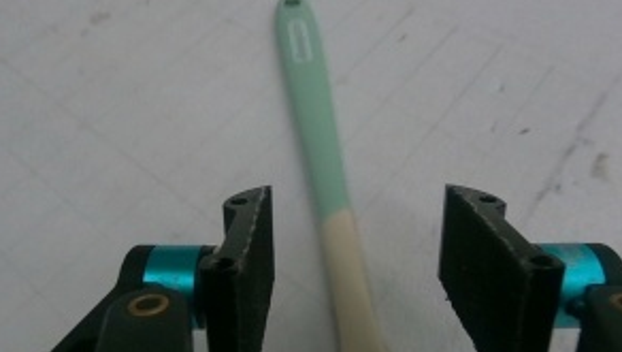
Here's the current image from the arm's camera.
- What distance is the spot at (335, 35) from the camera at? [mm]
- Somewhere near 184 mm.
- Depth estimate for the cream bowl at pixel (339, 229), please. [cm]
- That's 13.5 cm.
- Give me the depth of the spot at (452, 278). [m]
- Roughly 0.095 m from the viewpoint.
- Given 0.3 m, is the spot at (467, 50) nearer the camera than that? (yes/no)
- Yes
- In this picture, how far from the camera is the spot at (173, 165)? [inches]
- The spot at (173, 165) sits about 6.0 in away.
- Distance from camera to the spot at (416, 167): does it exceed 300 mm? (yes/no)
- No
